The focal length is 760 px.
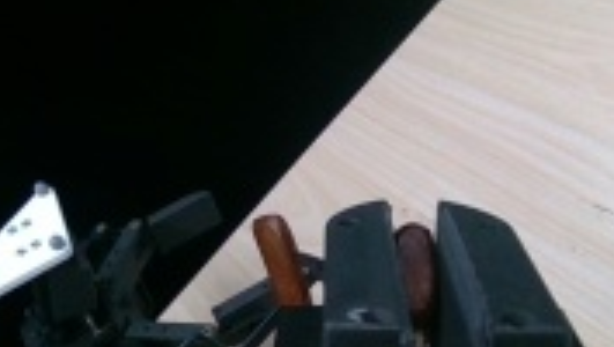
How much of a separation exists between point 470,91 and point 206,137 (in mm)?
778

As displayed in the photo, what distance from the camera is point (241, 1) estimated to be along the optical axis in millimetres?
1173

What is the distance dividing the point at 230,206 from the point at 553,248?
35.92 inches

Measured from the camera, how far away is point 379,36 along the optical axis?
1.350m

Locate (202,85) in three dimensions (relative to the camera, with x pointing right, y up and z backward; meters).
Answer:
(-0.161, 0.136, -1.185)

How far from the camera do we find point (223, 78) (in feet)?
3.938

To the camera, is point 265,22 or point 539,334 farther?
point 265,22

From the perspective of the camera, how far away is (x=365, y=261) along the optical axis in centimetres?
9.1

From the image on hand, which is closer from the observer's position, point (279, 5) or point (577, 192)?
point (577, 192)

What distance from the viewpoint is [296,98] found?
1294mm

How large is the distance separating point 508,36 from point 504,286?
0.443 metres

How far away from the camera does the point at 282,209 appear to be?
1.746 feet

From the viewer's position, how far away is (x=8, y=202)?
108.9cm

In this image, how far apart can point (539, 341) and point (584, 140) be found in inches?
14.29

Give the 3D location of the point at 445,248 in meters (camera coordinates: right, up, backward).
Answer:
(0.019, -0.010, -0.104)

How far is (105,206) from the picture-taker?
116.6 centimetres

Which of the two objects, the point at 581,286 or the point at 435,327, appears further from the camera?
the point at 581,286
